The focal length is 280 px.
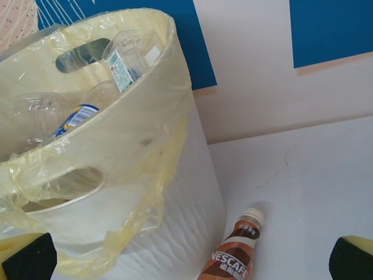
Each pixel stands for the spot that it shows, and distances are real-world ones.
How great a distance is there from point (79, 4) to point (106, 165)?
30.2cm

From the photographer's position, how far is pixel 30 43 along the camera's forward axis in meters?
0.37

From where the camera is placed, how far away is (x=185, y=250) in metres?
0.35

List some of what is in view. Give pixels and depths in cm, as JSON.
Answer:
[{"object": "brown bottle", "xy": [225, 273], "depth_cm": 32.6}]

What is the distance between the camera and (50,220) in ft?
0.74

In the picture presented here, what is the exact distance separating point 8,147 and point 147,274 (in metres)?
0.24

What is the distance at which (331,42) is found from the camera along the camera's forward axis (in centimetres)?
41.3

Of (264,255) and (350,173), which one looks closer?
(264,255)

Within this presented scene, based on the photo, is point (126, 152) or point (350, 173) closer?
point (126, 152)

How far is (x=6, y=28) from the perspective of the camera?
0.44 metres

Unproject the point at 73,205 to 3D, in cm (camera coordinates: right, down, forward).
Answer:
(-8.7, 5.0, 21.8)

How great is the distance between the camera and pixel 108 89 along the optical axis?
0.43 m

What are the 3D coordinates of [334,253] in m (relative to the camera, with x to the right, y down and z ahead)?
(0.049, 0.037, 0.091)

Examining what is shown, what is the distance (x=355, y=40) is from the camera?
0.41 meters

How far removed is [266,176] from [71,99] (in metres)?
0.33

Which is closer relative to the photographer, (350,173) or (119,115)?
(119,115)

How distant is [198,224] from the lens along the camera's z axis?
34.7cm

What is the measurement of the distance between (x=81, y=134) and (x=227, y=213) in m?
0.32
